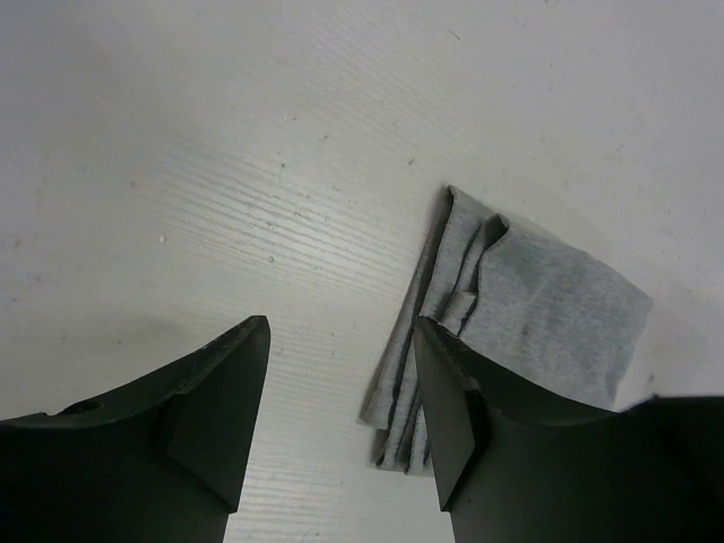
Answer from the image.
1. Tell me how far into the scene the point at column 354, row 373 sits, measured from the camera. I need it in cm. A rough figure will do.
approximately 24 cm
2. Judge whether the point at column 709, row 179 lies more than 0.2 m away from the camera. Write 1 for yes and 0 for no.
1
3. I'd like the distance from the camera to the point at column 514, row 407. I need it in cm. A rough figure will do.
approximately 7 cm
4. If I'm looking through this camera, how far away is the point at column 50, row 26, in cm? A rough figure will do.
approximately 16 cm
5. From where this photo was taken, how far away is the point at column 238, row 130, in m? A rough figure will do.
approximately 0.20 m
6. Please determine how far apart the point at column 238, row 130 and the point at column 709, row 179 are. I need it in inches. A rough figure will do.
approximately 19 in
